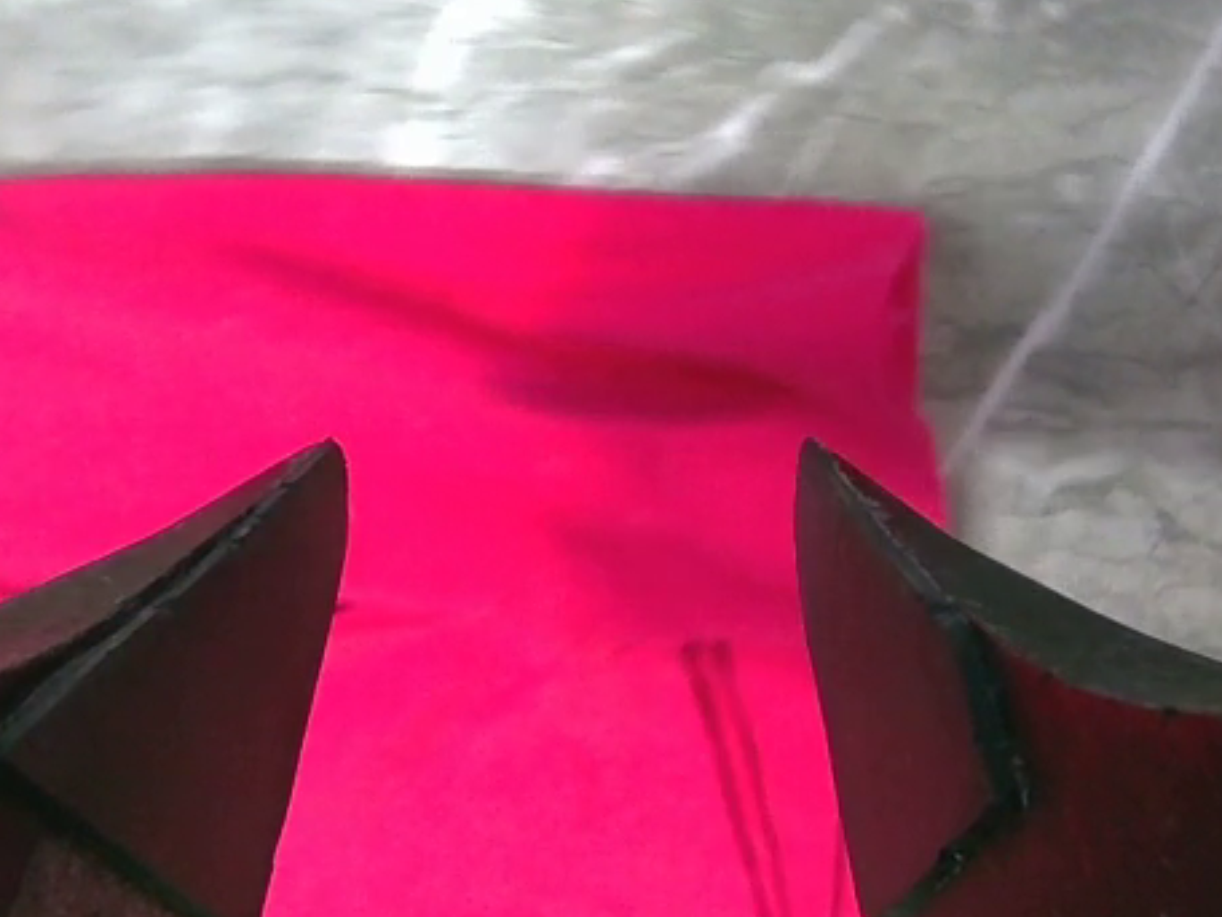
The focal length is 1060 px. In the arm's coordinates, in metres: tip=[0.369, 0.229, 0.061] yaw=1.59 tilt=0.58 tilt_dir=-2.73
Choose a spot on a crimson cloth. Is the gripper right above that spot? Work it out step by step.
Crimson cloth: pixel (566, 786)
Going straight down, the gripper lands at: (630, 370)
Error right in the image ≈ -0.014 m
Error up in the image ≈ -0.097 m
Image right, in the arm's axes = (cos(yaw), sin(yaw)) = (cos(1.59), sin(1.59)) = (-0.019, 1.000)
Image up, in the arm's axes = (-sin(yaw), cos(yaw)) = (-1.000, -0.019)
Move = error right × image right + error up × image up = -0.014 × (-0.019, 1.000) + (-0.097) × (-1.000, -0.019) = (0.097, -0.012) m
Goal = tip + move = (0.369, 0.229) + (0.097, -0.012) = (0.466, 0.217) m
Distance to move = √(0.097² + (-0.012)²) = 0.098 m
Lined up (within 0.02 m)? 0.098 ≥ 0.02, so no
